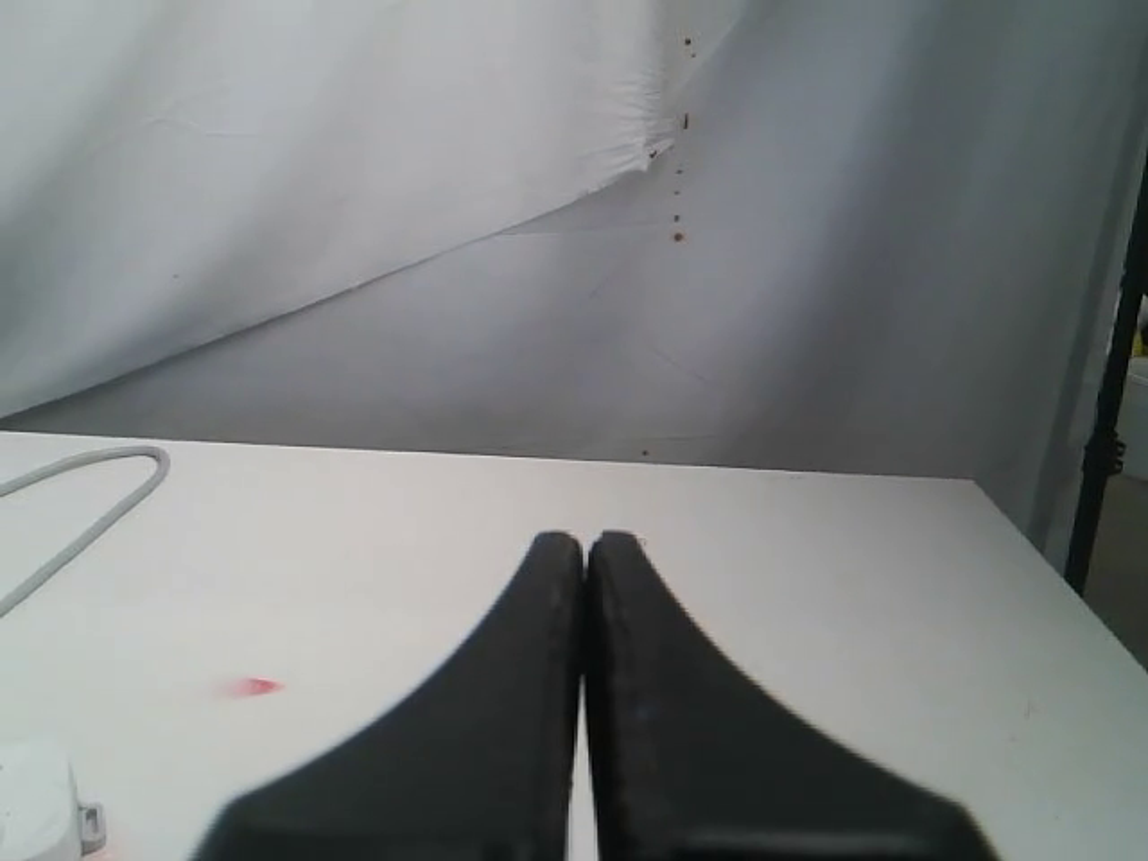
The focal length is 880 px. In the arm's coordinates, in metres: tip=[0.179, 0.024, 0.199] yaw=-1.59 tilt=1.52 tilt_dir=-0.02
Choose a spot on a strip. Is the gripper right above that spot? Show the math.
Strip: pixel (40, 809)
Going straight down, the gripper lands: below the picture
Offset right in the picture: about -0.186 m
Offset up in the picture: about 0.145 m
Picture right, in the arm's axes = (cos(yaw), sin(yaw)) = (cos(-1.59), sin(-1.59)) = (-0.019, -1.000)
Picture up, in the arm's axes = (-sin(yaw), cos(yaw)) = (1.000, -0.019)
Move = offset right * picture right + offset up * picture up = -0.186 * (-0.019, -1.000) + 0.145 * (1.000, -0.019) = (0.149, 0.183) m
Goal = tip + move = (0.179, 0.024) + (0.149, 0.183) = (0.328, 0.207) m
Length of the move = sqrt(0.149^2 + 0.183^2) = 0.236 m
Lined up (within 0.02 m)? 0.236 >= 0.02, so no
